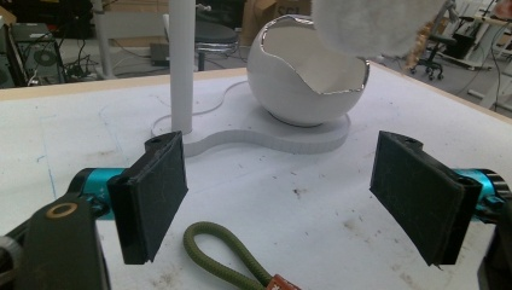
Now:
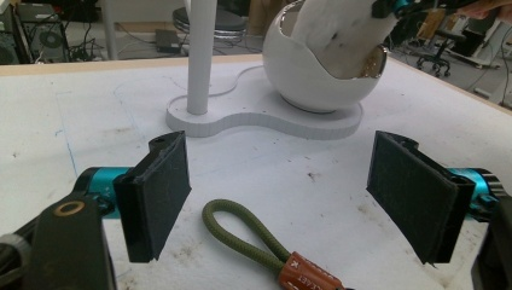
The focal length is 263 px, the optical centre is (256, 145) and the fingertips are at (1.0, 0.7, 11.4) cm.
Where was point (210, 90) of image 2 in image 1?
[195, 107]
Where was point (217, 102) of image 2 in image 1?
[203, 120]
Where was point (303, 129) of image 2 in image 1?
[290, 144]
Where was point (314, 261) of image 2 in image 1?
[297, 284]
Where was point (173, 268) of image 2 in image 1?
out of view
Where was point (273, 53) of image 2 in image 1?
[256, 69]
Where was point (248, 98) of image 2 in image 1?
[234, 115]
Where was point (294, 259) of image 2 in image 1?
[275, 282]
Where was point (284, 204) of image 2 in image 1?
[268, 224]
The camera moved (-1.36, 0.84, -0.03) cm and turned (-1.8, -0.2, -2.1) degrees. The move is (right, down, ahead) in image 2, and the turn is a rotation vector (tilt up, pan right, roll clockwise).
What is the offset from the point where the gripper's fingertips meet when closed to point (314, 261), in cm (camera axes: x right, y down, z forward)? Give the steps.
Match in image 1: (297, 284)
Lens distortion: small
Corrected for the turn = (297, 284) rotated by (1.8, 0.2, 2.1) degrees = (292, 275)
Parallax in x = 292 - 314 = -22 px
Pixels from centre = 292 - 256 = 36 px
Depth = (focal length · move right - pixels from centre · move ahead) / parallax = (263 · (-1.36) - 36 · (-0.03)) / (-22) = (-357.68 - (-1.08)) / (-22) = -356.6 / (-22) = 16.2 cm
Right of the camera = (x - centre x) · depth / focal length = (314 - 256) · 16.2 / 263 = 3.6 cm
Down from the camera = (y - centre y) · depth / focal length = (261 - 145) · 16.2 / 263 = 7.1 cm
Offset = (right, down, depth) - fingertips = (3.6, 7.1, 16.2) - (1.0, 0.7, 11.4) = (2.6, 6.4, 4.8) cm
Between the fingers? no
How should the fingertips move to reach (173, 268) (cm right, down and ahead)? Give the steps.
Match in image 1: out of view, so can't triangulate
Estimated depth ≈ 15.0 cm
Right of the camera = (x - centre x) · depth / focal length = (173 - 256) · 15.0 / 263 = -4.7 cm
Down from the camera = (y - centre y) · depth / focal length = (268 - 145) · 15.0 / 263 = 7.0 cm
Offset = (right, down, depth) - fingertips = (-4.7, 7.0, 15.0) - (1.0, 0.7, 11.4) = (-5.7, 6.3, 3.6) cm
Between the fingers? no
